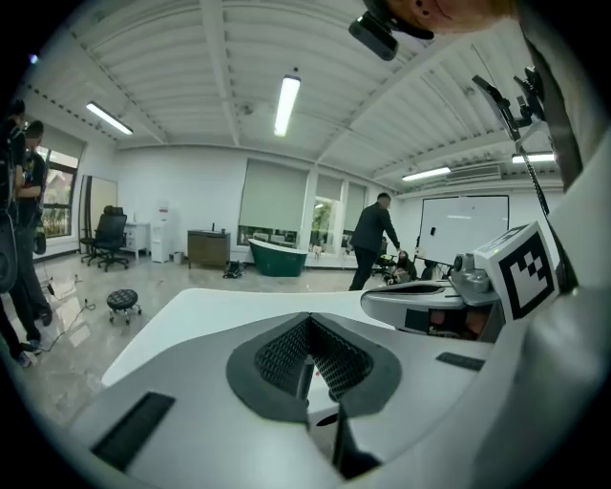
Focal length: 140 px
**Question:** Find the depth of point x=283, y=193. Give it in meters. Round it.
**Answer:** 3.39 meters

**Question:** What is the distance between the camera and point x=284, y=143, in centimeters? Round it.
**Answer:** 283 centimeters

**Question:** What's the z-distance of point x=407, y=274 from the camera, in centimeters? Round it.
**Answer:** 284 centimeters

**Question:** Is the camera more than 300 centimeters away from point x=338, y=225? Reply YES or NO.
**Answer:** YES

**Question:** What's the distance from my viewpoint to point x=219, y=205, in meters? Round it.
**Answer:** 2.91 meters

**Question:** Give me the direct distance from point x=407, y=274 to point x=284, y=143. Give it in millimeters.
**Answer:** 4031 millimeters

